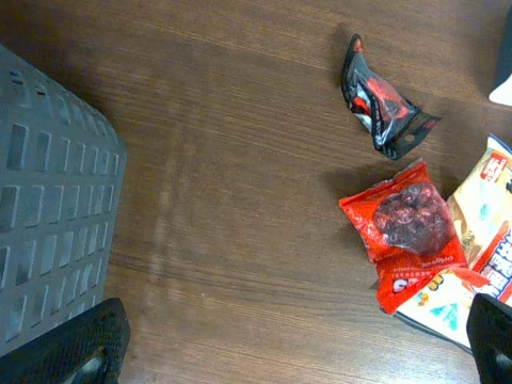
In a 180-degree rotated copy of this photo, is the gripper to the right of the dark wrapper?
yes
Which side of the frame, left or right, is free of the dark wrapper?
left
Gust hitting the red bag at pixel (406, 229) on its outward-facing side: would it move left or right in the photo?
left
